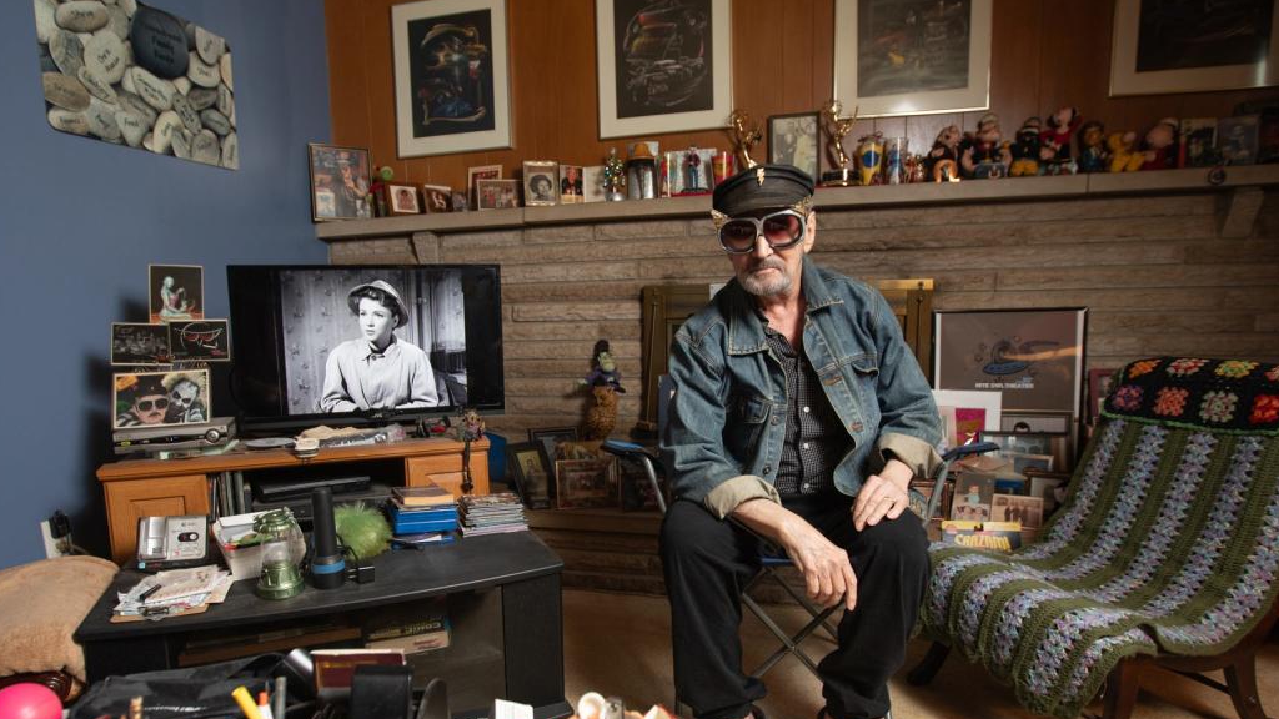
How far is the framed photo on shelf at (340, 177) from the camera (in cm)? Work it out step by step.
Edges: (339, 146), (339, 220)
Actual size ≈ 34.0 cm
Size in pixels = 220 − 146 = 74 px
Focal length ≈ 670 px
Distance = focal length × actual size / size in pixels = 670 × 34.0 / 74 = 307.8 cm
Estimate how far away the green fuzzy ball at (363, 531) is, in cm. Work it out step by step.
Edges: (362, 501), (362, 561)
Actual size ≈ 16.3 cm
Size in pixels = 561 − 501 = 60 px
Distance = focal length × actual size / size in pixels = 670 × 16.3 / 60 = 182.0 cm
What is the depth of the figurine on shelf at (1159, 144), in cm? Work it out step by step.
Edges: (1162, 118), (1162, 169)
Actual size ≈ 18.1 cm
Size in pixels = 169 − 118 = 51 px
Distance = focal length × actual size / size in pixels = 670 × 18.1 / 51 = 237.8 cm
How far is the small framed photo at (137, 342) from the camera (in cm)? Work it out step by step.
Edges: (109, 344), (170, 344)
Actual size ≈ 18.4 cm
Size in pixels = 170 − 109 = 61 px
Distance = focal length × actual size / size in pixels = 670 × 18.4 / 61 = 202.1 cm
